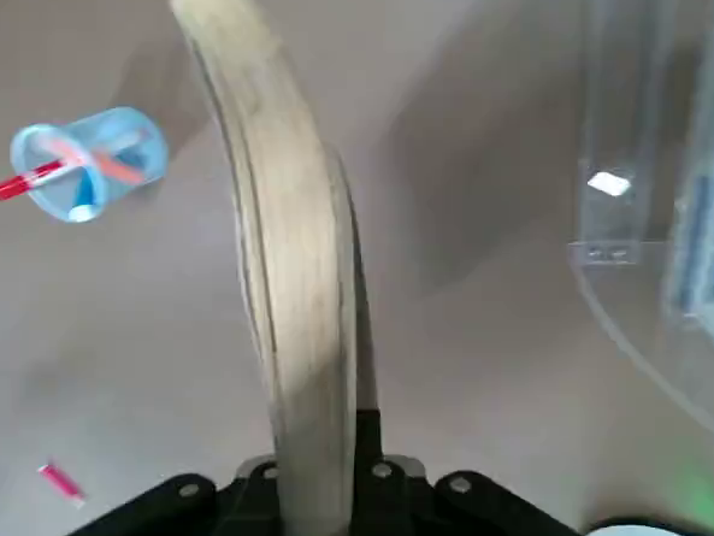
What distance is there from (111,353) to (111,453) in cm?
30.3

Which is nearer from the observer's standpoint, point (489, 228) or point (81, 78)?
point (489, 228)

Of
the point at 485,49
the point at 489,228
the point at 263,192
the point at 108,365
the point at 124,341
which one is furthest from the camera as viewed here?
the point at 108,365

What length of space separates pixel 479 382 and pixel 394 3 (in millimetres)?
389

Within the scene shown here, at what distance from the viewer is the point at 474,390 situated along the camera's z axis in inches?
20.90

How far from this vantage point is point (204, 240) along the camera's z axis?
0.540m

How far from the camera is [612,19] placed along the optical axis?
1.031ft

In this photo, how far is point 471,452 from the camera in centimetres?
58.6

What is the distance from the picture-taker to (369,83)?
391 mm

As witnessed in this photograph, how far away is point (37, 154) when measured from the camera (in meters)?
0.437

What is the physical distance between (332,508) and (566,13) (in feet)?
1.164

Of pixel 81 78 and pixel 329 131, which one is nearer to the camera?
pixel 329 131

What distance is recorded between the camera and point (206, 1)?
0.088m

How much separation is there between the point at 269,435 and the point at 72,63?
0.537 metres

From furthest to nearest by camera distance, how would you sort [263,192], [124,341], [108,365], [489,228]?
[108,365], [124,341], [489,228], [263,192]

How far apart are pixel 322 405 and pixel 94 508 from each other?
1.263 metres

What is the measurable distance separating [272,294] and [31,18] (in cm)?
54.0

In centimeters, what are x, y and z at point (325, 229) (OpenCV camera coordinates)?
(-0.6, -0.7, 8.8)

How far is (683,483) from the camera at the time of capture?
19.96 inches

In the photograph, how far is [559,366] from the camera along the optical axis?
1.569ft

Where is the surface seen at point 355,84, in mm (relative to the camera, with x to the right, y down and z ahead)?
(-1, -156, 394)

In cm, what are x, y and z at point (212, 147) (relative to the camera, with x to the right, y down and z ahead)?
(-14.5, -12.1, 47.0)

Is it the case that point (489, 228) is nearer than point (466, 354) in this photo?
Yes
